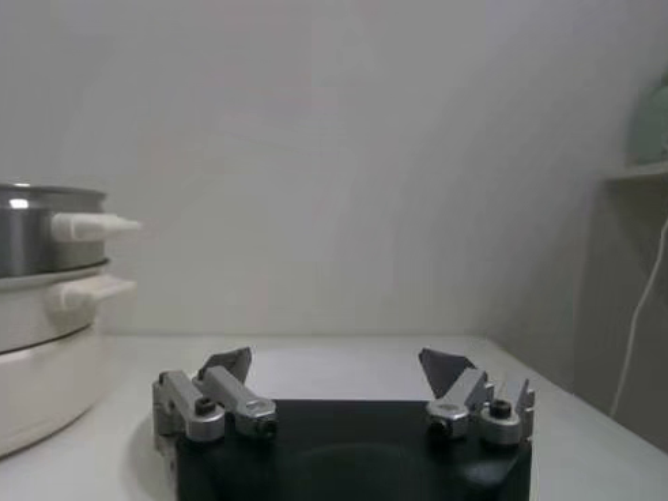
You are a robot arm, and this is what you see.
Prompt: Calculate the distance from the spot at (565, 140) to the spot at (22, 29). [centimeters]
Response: 89.6 cm

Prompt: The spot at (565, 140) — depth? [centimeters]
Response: 77.0 cm

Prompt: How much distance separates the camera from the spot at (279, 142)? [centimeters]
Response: 71.9 cm

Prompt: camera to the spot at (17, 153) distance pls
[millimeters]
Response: 684 mm

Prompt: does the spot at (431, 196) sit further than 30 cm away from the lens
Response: yes

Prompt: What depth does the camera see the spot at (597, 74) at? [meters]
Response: 0.763 m

